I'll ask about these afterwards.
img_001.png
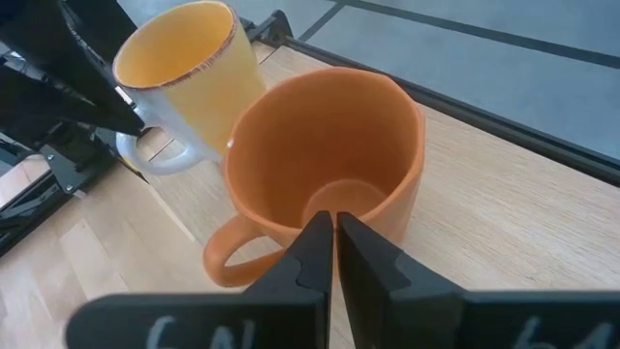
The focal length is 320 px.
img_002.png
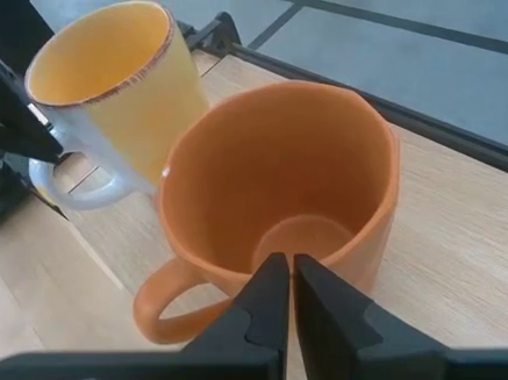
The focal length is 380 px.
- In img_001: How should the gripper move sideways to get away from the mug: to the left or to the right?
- right
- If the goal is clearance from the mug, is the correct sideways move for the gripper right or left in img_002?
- right
